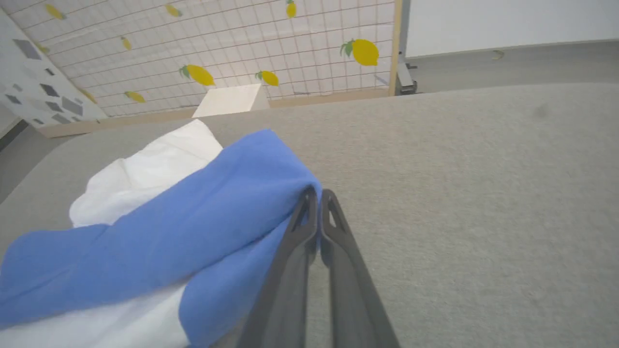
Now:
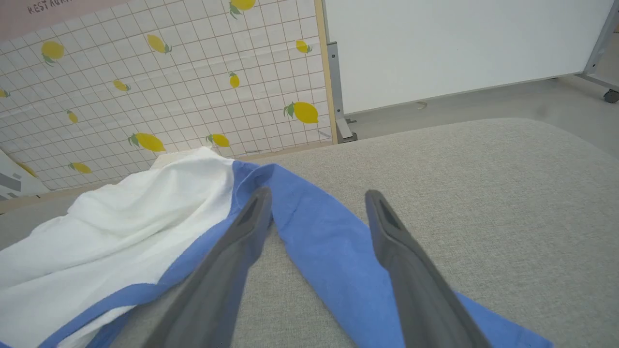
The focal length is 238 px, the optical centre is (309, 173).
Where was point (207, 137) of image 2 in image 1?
[256, 74]
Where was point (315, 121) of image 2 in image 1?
[374, 63]
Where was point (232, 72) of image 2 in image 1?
[289, 0]
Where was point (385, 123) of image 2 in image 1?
[450, 73]
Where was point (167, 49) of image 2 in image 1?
out of view
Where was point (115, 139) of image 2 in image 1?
[167, 70]
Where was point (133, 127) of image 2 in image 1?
[185, 58]
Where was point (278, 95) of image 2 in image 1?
[338, 30]
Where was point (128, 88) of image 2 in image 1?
[180, 13]
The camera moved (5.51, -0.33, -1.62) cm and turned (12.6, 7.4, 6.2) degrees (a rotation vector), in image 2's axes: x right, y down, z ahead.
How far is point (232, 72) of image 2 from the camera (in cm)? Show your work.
Same point in image 1: (289, 0)
Lens distortion: small
With the camera's turn undone = (289, 0) rotated by (-12.6, -7.4, -6.2) degrees = (248, 71)
Parallax in x = 248 - 232 = 16 px
Pixels from centre = 248 - 309 = -61 px
Depth = (focal length * move right - pixels from centre * move ahead) / parallax = (238 * 5.51 - (-61) * (-1.62)) / 16 = (1311.38 - 98.82) / 16 = 1212.56 / 16 = 75.8 cm
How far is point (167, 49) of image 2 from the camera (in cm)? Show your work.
Same point in image 1: out of view, so can't triangulate
Depth: about 69.0 cm
